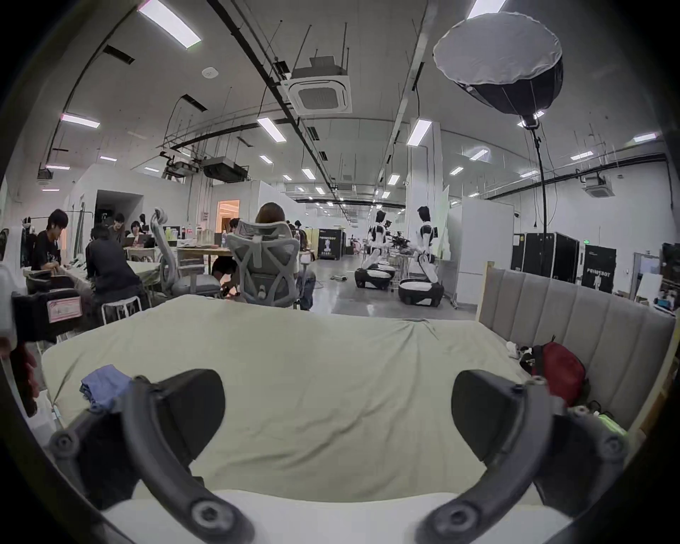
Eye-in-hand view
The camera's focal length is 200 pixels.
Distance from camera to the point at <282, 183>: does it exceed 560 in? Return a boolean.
False
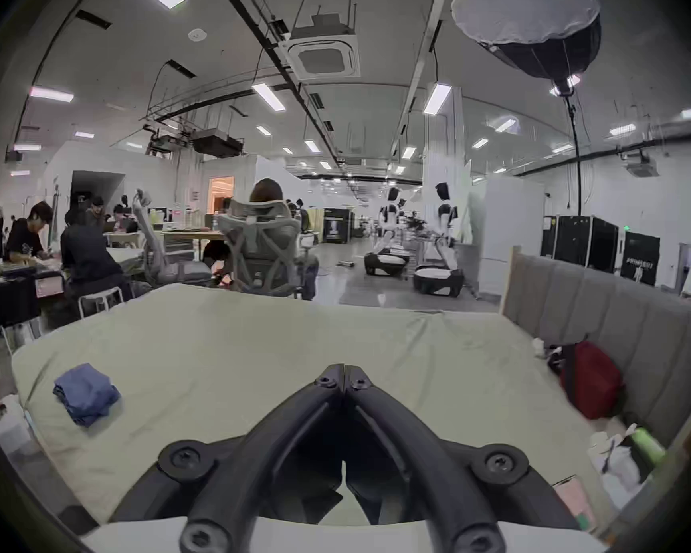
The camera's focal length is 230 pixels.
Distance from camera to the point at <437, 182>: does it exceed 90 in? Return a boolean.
True
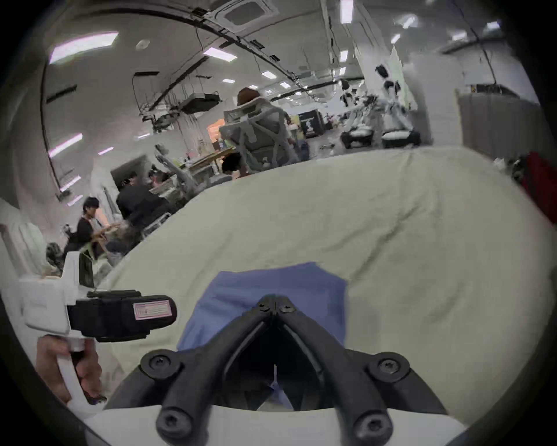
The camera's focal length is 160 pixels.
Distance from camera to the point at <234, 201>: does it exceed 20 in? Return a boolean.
True
